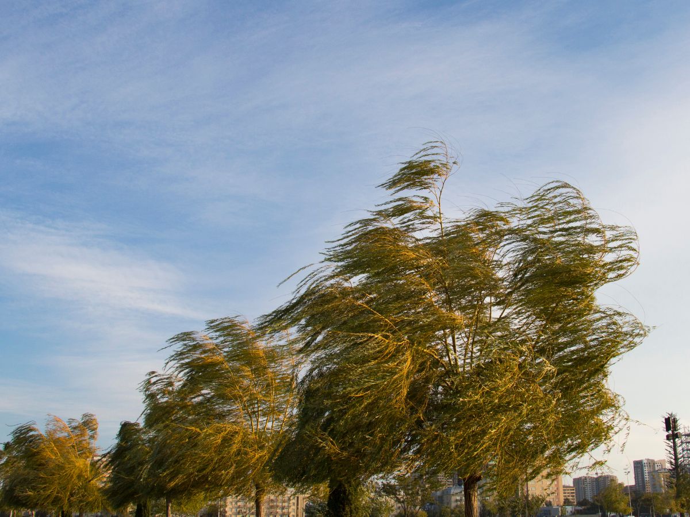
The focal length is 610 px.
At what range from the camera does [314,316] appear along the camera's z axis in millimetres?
13523

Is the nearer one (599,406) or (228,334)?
(599,406)

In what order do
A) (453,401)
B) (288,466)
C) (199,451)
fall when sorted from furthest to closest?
(199,451) → (288,466) → (453,401)

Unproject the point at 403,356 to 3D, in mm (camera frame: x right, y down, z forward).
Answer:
(1124, 1869, 11617)

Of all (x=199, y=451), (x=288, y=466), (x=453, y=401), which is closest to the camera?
(x=453, y=401)

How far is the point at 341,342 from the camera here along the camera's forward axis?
40.1 ft

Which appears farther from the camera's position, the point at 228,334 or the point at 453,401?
the point at 228,334

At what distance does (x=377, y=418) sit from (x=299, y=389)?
410cm

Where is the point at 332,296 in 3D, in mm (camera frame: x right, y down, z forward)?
(-273, 845, 13461)

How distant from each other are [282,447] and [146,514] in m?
17.0

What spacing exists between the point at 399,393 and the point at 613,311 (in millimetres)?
4710

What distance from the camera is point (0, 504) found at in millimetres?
43031

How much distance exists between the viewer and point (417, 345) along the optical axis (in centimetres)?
1197

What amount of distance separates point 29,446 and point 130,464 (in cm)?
1513

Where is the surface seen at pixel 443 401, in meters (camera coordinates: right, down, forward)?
(1.92, 2.79, 11.84)

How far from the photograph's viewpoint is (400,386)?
1144 centimetres

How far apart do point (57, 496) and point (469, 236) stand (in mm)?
33058

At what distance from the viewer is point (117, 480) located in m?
30.1

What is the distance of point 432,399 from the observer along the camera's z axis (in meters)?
12.9

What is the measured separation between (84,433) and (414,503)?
22.0m

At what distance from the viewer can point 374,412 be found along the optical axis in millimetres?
11477

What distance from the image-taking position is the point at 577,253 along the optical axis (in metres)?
12.1

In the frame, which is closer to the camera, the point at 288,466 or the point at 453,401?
the point at 453,401
